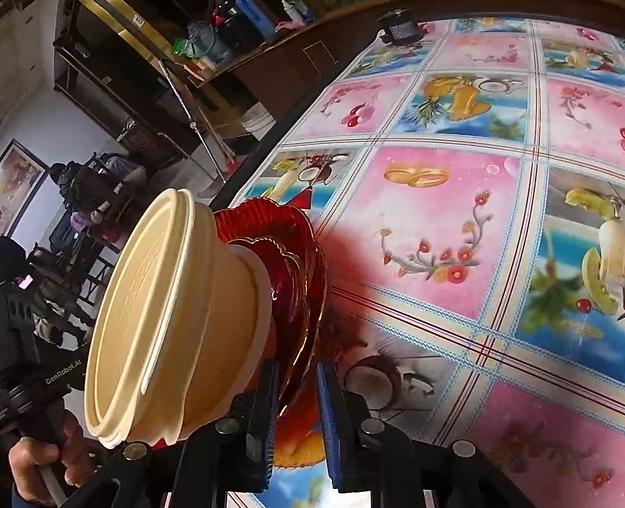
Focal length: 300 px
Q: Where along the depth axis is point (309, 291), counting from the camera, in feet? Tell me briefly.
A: It's roughly 0.5 ft from the lens.
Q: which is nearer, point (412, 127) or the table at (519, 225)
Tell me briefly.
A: Should be the table at (519, 225).
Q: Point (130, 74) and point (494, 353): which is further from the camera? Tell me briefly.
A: Point (130, 74), by depth.
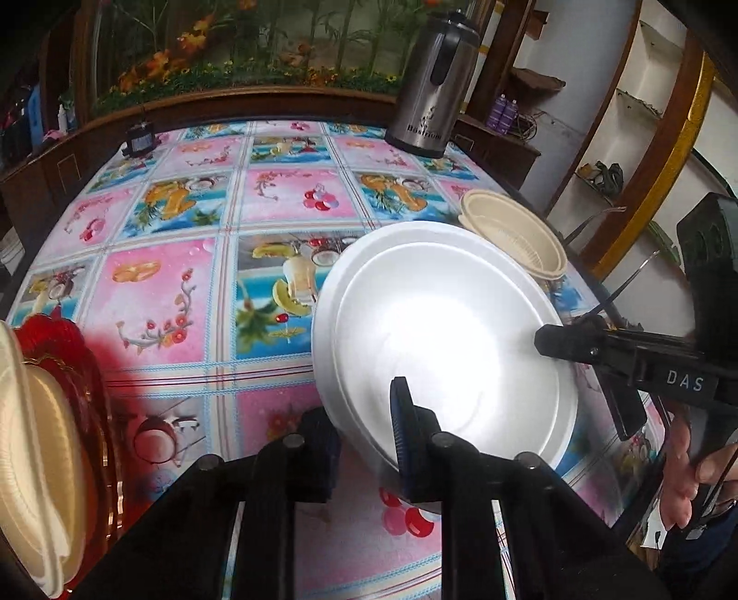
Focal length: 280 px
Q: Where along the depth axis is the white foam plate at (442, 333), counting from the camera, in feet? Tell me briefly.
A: It's roughly 0.6 ft from the lens.
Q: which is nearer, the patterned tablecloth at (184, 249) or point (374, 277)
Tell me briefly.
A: Should be point (374, 277).
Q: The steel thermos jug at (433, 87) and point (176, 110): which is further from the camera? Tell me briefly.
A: Point (176, 110), by depth.
